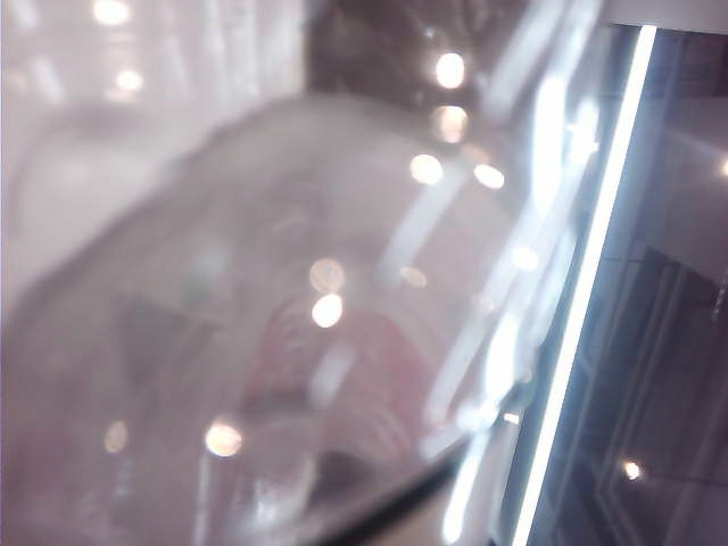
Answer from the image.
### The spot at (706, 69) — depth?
Around 2744 mm.

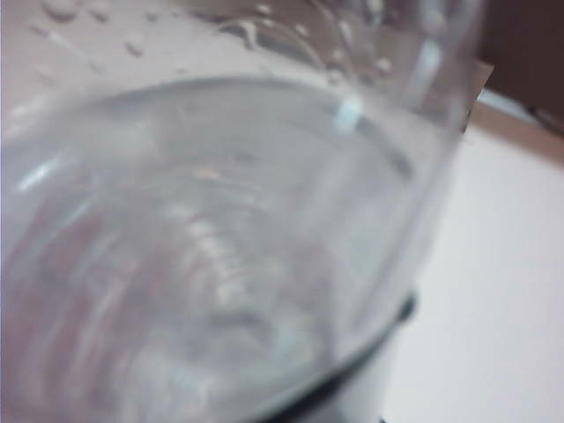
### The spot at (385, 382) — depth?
Around 184 mm.

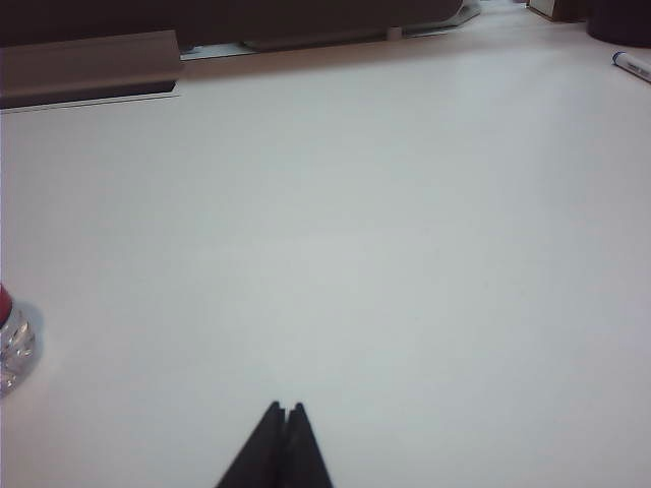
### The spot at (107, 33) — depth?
Around 666 mm.

